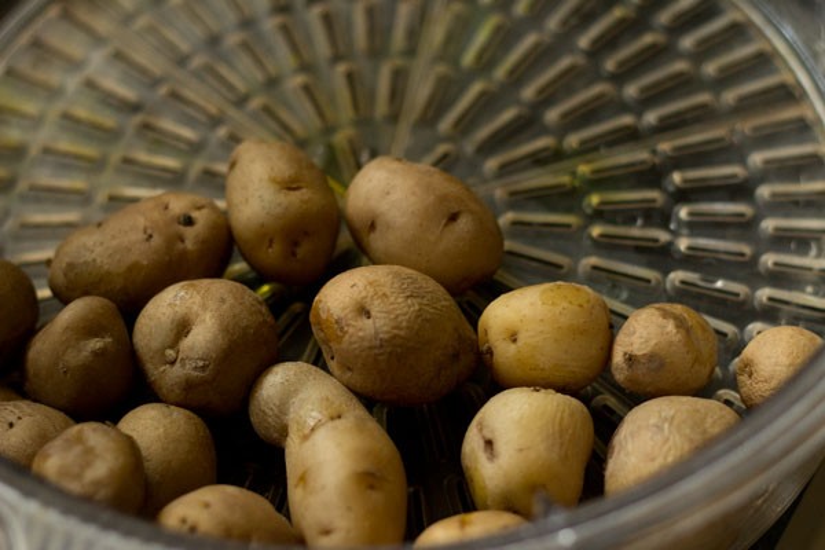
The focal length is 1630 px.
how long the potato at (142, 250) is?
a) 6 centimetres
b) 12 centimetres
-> a
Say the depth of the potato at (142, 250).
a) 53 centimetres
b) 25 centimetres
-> a
